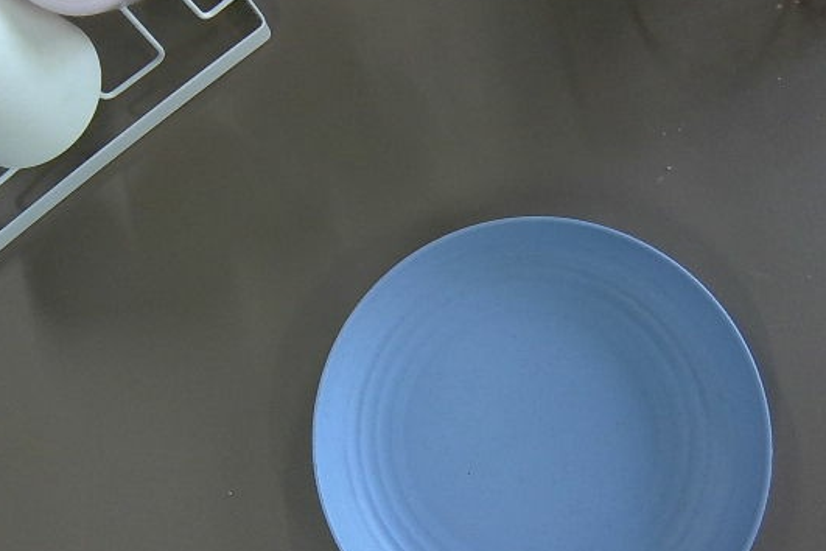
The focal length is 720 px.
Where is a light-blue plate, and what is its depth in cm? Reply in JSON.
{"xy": [543, 417], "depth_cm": 38.5}
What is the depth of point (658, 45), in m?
0.40
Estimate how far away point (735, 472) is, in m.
0.36
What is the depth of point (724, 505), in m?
0.36
